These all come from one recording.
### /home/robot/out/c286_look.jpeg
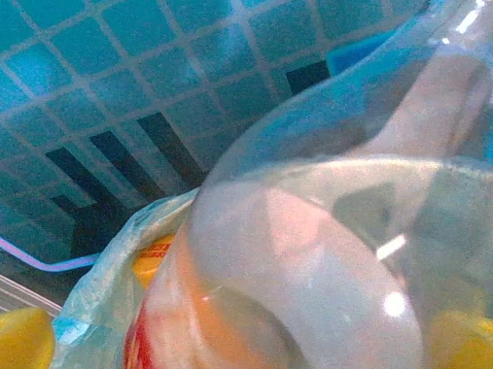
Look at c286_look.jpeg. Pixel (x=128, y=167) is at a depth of 30.2 cm.
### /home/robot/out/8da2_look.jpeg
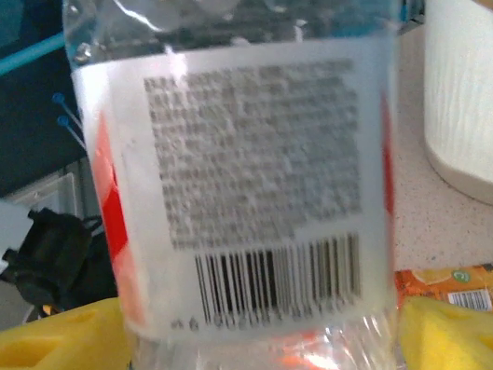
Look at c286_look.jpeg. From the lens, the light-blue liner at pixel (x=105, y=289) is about 16.0 cm away.
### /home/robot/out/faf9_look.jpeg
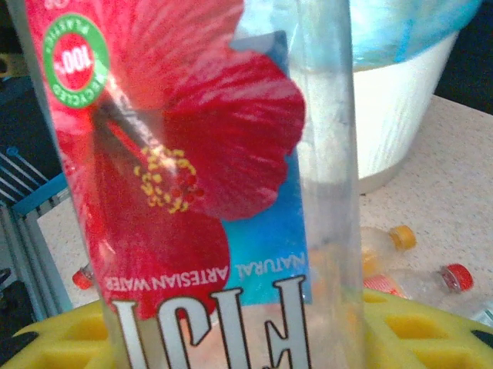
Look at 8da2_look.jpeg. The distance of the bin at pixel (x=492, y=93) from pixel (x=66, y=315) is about 36.3 cm.
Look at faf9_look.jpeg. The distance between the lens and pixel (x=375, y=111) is 31.9 cm.
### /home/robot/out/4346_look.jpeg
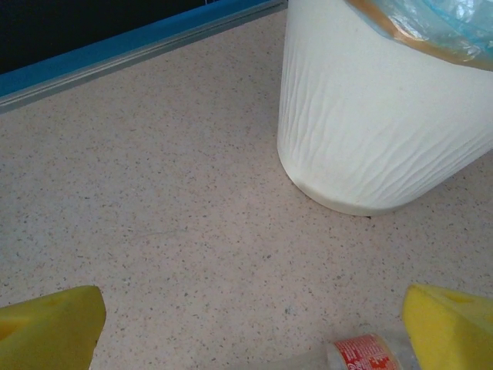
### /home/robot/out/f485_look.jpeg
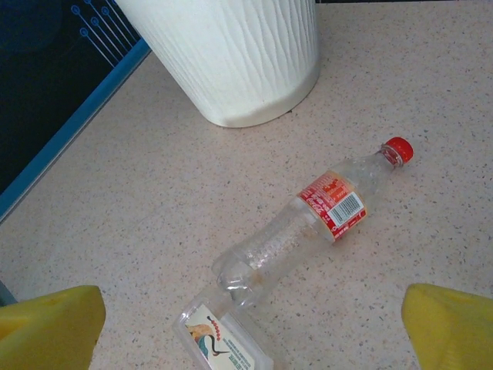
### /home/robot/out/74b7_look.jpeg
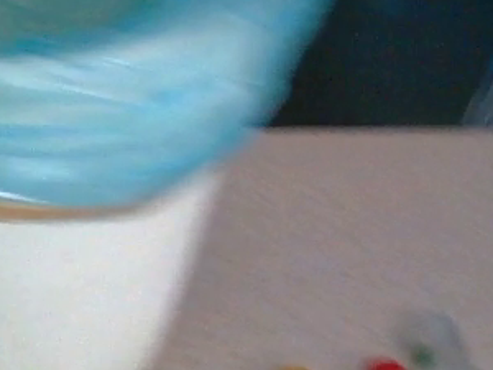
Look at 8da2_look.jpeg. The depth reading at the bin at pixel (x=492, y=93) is 31.2 cm.
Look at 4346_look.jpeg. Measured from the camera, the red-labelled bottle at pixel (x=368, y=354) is 26.7 cm away.
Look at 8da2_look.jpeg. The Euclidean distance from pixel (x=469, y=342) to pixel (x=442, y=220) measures 40.6 cm.
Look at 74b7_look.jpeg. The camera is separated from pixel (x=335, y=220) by 59.7 cm.
